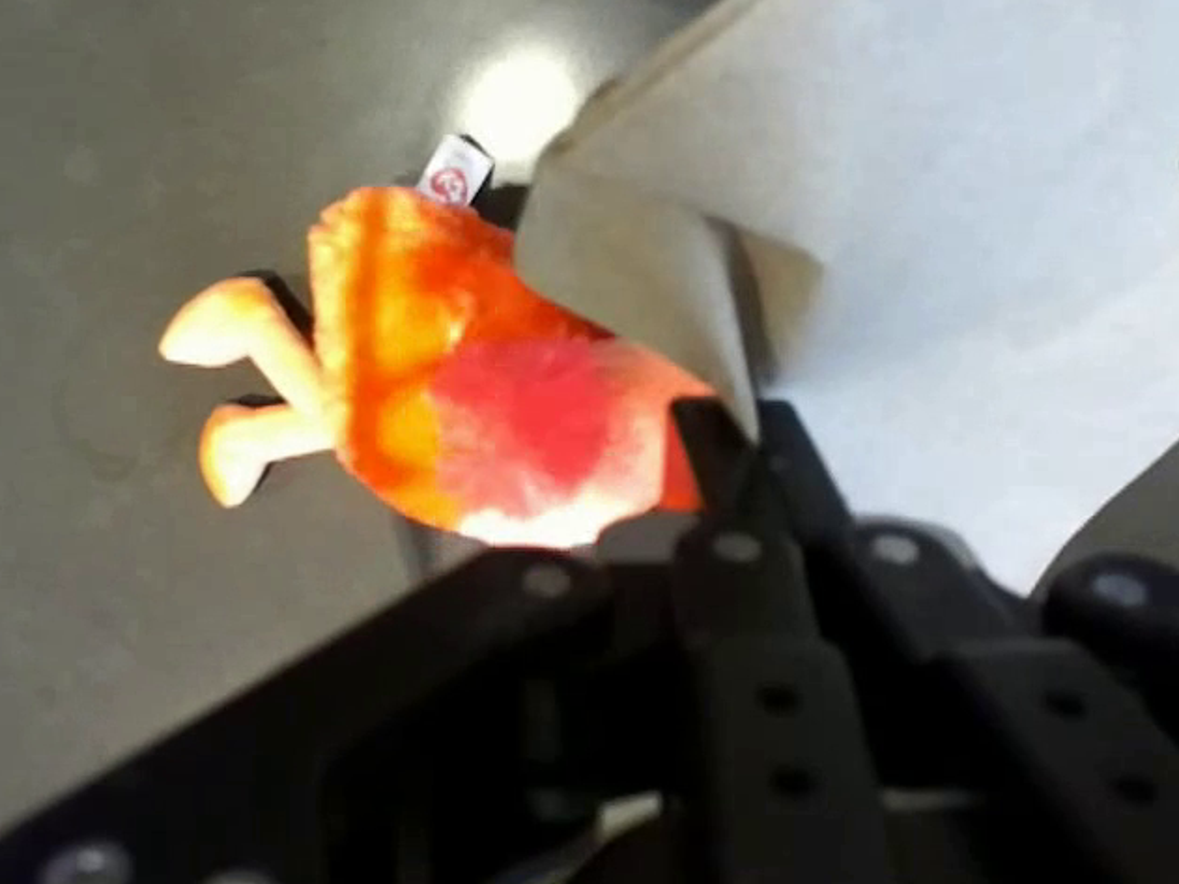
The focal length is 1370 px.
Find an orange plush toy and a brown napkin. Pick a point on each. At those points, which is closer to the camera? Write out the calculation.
Orange plush toy: pixel (400, 331), depth ≈ 33.6 cm
Brown napkin: pixel (953, 144), depth ≈ 14.9 cm
Comparison: 14.9 < 33.6
Answer: brown napkin
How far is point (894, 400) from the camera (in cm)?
17.2
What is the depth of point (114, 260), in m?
0.453
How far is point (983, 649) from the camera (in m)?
0.105
